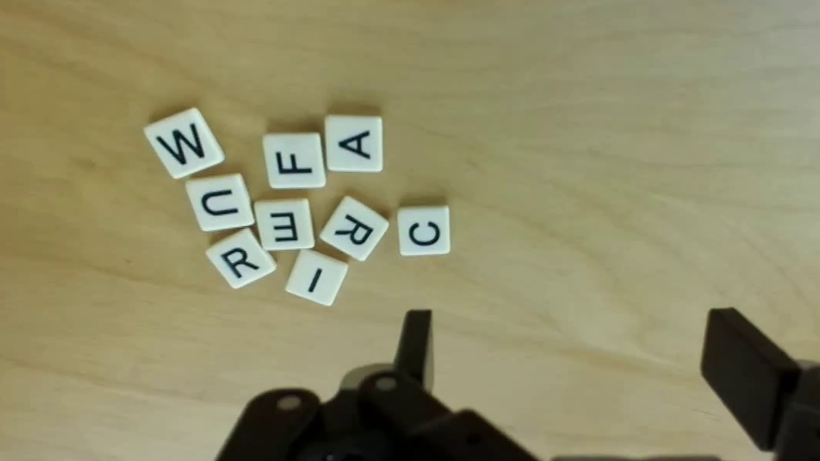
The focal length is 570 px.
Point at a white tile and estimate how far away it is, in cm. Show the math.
Position in the image: (179, 134)
Edges: (159, 158), (209, 129)
Span in the image = √((209 - 159)² + (158 - 129)²) = 58 px
Actual span ≈ 2.0 cm
Distance from the camera = focal length · actual span / span in the image = 570 · 2.0 / 58 = 19.7 cm
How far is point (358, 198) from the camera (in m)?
0.205
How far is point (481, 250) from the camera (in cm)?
21.9
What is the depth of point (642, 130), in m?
0.204
